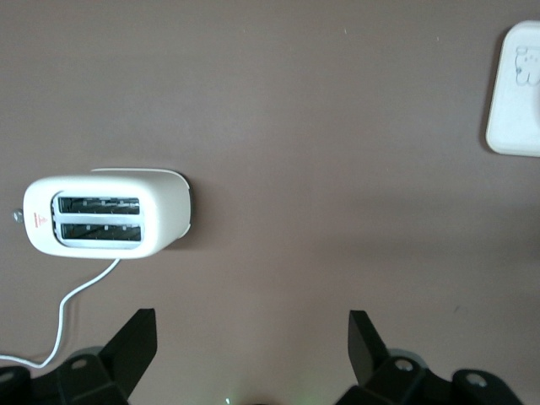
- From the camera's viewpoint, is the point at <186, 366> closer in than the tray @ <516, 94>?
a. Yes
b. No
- b.
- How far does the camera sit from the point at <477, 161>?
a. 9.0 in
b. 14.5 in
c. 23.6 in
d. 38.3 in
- c.
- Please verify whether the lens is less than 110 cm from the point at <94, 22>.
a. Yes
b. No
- a.
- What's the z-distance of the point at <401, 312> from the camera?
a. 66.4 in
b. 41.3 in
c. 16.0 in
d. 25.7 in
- d.
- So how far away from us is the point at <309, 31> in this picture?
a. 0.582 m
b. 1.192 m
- a.
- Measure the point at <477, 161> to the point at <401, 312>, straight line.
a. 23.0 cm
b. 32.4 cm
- b.
